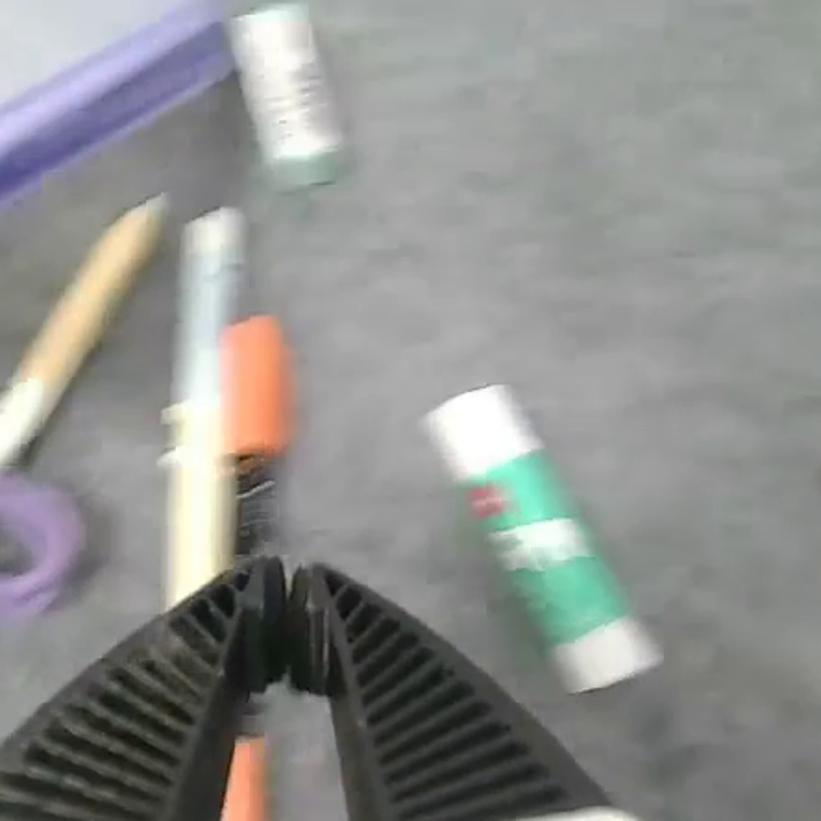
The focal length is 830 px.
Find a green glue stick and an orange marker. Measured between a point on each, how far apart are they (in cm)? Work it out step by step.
Green glue stick: at (496, 459), depth ≈ 22.8 cm
Orange marker: at (257, 413), depth ≈ 23.4 cm
Gap in the image plane ≈ 6.7 cm
Depth gap = 23.4 - 22.8 = 0.6 cm
Distance = √(gap in the image plane² + depth gap²) = √(6.7² + 0.6²) = 6.7 cm
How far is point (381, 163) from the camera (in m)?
0.28
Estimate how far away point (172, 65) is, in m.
0.28
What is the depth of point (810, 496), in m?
0.25
